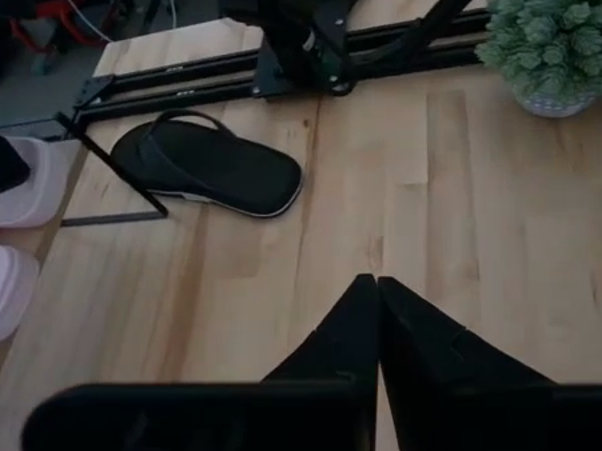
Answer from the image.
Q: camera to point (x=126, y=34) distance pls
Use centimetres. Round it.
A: ~255 centimetres
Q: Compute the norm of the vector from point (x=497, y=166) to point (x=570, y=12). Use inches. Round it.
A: ~6 inches
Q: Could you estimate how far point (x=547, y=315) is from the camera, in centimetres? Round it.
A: ~36 centimetres
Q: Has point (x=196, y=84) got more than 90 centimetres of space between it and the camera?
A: nope
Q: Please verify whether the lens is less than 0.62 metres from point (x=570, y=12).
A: yep
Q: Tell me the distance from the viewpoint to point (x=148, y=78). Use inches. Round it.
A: ~28 inches
